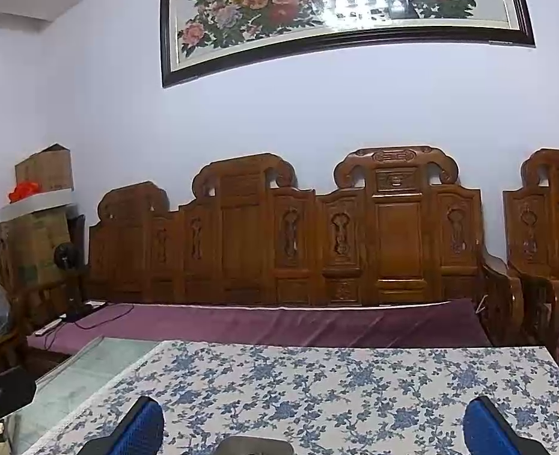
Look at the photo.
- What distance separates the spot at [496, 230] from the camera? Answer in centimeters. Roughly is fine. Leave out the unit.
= 139
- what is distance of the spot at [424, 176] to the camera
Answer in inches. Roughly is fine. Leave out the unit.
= 57
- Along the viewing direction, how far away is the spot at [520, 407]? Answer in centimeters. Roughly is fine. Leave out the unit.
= 52
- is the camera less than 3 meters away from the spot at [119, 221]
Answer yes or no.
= yes
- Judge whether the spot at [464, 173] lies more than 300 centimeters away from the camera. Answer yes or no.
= no
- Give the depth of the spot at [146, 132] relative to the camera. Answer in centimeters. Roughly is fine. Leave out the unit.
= 193
